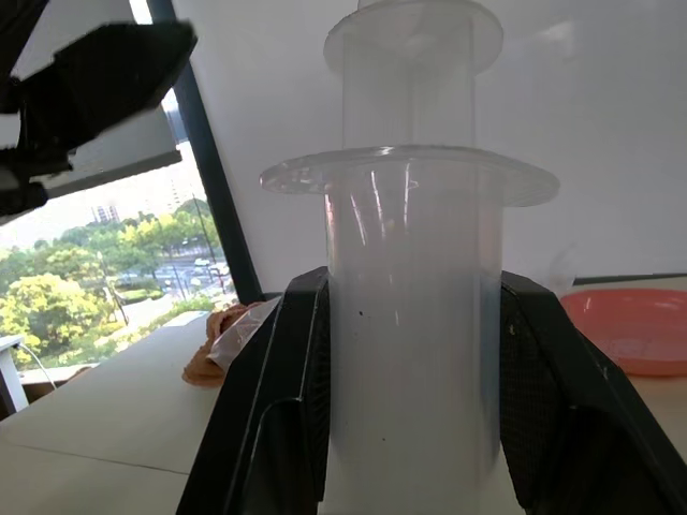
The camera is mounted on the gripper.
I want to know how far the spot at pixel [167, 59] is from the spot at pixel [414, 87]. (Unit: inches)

Approx. 3.9 inches.

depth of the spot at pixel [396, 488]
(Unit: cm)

Approx. 8.0 centimeters.

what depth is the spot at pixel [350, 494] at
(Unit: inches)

Approx. 3.2 inches.

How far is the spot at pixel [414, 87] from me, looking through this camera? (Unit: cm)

Approx. 8.2 centimeters.

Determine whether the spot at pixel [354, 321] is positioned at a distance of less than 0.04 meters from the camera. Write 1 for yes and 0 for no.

0

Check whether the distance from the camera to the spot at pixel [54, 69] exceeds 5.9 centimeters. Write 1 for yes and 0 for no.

1

